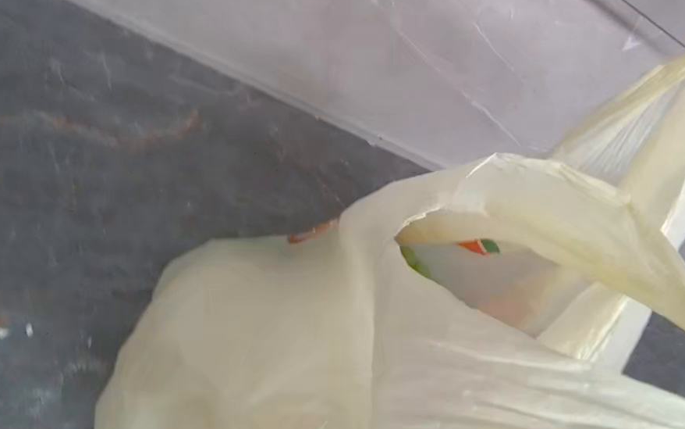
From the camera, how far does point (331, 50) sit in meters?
0.531

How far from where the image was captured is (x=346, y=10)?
1.641ft

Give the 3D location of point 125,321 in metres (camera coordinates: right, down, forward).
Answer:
(-0.143, 0.067, 0.344)

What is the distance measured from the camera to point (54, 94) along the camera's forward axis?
407 mm

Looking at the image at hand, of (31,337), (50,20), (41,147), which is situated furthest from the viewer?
(50,20)

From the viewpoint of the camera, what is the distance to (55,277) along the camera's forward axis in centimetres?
33.8

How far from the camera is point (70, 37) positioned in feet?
1.444

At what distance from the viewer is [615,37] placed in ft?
1.686

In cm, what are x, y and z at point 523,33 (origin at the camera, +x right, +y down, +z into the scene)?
(17.3, -15.9, 51.3)

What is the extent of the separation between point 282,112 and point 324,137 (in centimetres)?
4.6

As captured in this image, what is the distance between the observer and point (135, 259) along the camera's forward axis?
1.217 ft

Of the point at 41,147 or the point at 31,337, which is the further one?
the point at 41,147

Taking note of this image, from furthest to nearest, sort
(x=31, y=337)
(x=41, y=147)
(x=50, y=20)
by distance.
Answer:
1. (x=50, y=20)
2. (x=41, y=147)
3. (x=31, y=337)

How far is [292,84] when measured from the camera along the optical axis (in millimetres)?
546

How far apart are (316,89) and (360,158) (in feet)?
0.265

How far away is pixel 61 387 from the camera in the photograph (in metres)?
0.306

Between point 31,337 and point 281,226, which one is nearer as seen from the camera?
point 31,337

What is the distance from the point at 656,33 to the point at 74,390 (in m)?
0.563

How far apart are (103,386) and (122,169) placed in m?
0.157

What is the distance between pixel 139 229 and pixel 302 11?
0.246 meters

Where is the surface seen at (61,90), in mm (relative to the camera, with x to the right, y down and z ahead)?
(-214, -86, 412)

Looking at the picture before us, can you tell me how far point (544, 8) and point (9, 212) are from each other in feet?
1.515

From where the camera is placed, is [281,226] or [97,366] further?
[281,226]
